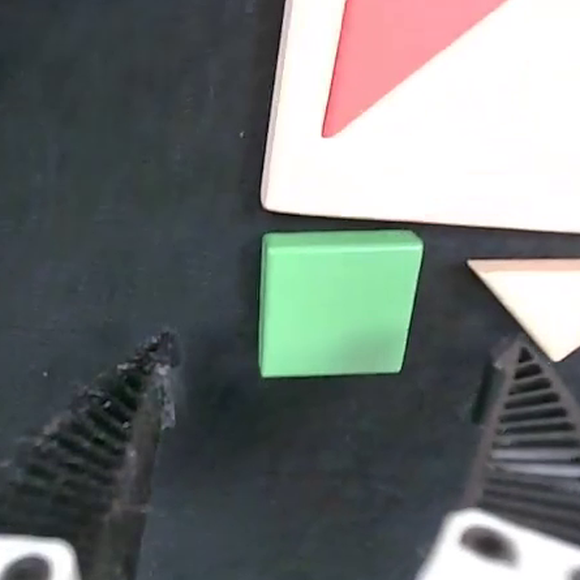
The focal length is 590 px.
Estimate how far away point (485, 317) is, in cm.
15.6
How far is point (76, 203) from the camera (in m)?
0.13
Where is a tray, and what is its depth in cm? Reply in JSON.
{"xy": [498, 162], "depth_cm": 13.5}
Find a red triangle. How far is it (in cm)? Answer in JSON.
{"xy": [407, 33], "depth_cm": 11.9}
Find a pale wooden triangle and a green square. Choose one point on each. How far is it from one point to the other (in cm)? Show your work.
Pale wooden triangle: pixel (563, 303), depth ~ 15.3 cm
Green square: pixel (342, 303), depth ~ 14.3 cm
Difference across the image ~ 5.9 cm
Depth difference = 15.3 - 14.3 = 1.0 cm
Straight-line distance = sqrt(difference across the image**2 + depth difference**2) = sqrt(5.9**2 + 1.0**2) = 6.0 cm
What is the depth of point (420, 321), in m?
0.15
